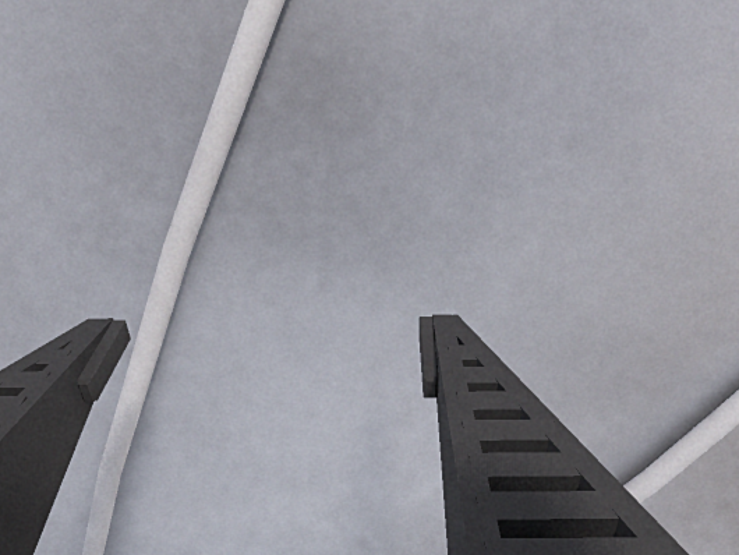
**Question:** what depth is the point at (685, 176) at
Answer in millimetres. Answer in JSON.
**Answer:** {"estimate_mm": 130}

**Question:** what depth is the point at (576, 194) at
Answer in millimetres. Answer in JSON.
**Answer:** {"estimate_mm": 133}

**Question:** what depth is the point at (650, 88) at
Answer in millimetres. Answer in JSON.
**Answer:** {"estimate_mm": 121}

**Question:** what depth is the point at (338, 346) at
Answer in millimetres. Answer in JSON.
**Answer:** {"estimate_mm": 153}

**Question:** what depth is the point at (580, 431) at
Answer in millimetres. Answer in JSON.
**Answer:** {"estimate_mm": 166}

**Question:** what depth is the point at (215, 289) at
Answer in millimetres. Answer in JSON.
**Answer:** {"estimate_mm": 146}

